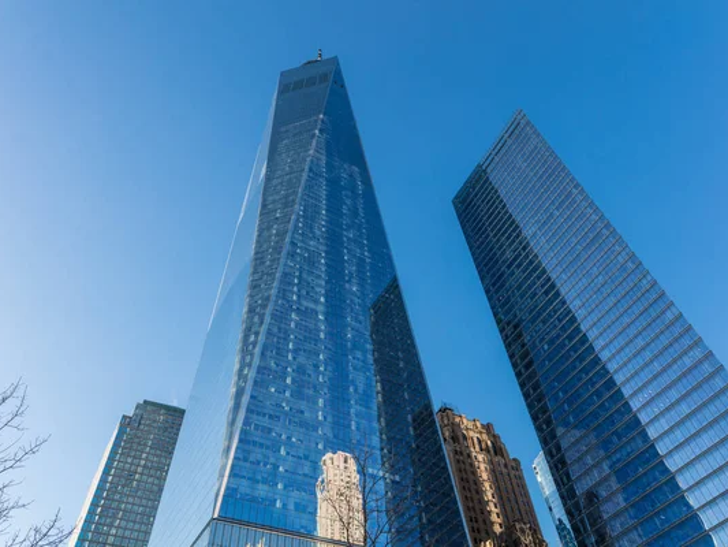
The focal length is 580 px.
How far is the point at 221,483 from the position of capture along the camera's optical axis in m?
75.6

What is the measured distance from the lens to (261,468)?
79444 mm

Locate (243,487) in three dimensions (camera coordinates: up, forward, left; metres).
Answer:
(-27.51, 75.80, 15.50)

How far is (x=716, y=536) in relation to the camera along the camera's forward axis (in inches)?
2961

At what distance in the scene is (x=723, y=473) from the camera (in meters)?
77.9

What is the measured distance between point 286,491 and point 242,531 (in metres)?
9.28

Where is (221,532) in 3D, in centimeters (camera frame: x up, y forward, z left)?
(-3044, 6934, 1674)

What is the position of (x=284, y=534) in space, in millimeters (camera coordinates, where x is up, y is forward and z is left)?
(-32522, 73455, 9928)

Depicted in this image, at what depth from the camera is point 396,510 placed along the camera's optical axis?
14.0 metres

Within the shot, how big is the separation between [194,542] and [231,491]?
7.56 meters

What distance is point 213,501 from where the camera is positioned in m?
73.7

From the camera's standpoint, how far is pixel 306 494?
7996 centimetres

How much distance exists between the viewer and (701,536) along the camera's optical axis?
76807 millimetres

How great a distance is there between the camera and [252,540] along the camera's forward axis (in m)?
69.6
